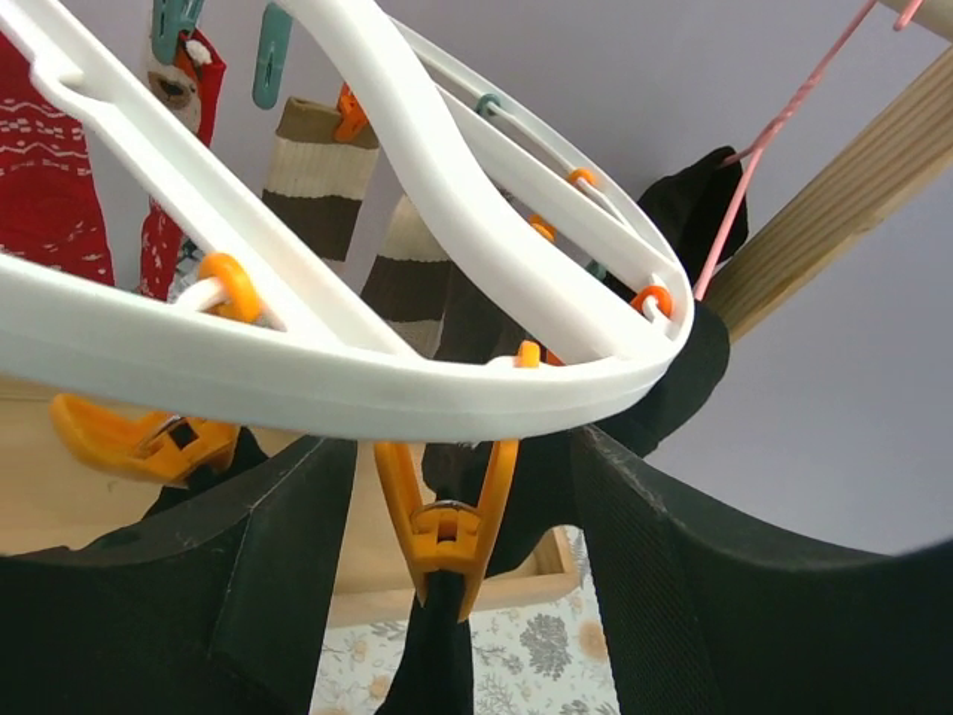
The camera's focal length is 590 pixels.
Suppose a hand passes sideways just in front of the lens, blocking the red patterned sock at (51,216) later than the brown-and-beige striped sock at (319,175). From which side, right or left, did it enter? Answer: right
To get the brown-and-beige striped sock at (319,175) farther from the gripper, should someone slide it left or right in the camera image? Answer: left
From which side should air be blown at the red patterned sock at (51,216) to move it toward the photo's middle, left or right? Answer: left
